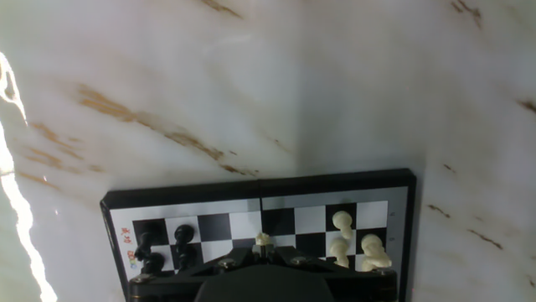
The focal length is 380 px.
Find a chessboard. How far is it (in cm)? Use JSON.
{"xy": [286, 209], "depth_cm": 26.1}
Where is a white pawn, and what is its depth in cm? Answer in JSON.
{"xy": [341, 217], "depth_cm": 25.9}
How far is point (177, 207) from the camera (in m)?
0.26
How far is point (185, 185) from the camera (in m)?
0.27
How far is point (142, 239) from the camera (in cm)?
25.4
